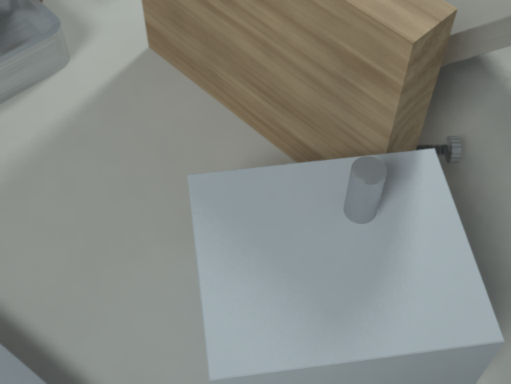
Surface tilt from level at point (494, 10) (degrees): 43 degrees
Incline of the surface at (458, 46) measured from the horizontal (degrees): 90 degrees
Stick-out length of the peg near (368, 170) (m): 0.03 meters
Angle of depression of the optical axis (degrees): 54 degrees
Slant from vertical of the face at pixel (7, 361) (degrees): 90 degrees
